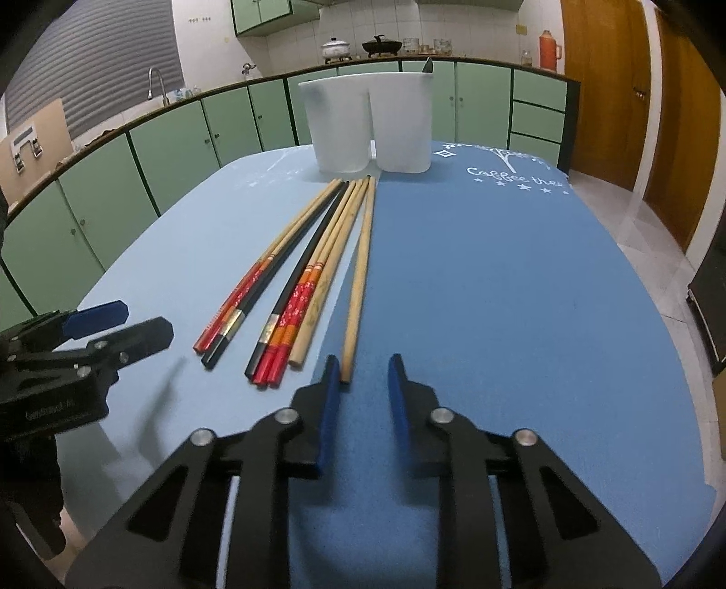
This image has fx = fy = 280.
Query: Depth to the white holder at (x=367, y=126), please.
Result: 10.9 inches
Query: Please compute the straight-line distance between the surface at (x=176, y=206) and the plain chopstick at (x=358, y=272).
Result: 13.8 inches
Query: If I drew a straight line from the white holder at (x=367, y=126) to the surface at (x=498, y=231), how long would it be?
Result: 7.6 inches
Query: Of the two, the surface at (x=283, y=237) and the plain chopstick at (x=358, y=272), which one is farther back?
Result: The surface at (x=283, y=237)
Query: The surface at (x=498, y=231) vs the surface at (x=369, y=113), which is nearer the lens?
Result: The surface at (x=498, y=231)
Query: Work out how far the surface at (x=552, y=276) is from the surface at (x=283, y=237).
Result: 8.1 inches
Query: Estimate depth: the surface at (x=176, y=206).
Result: 13.3 inches
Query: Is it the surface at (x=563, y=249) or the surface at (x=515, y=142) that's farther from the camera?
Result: The surface at (x=515, y=142)
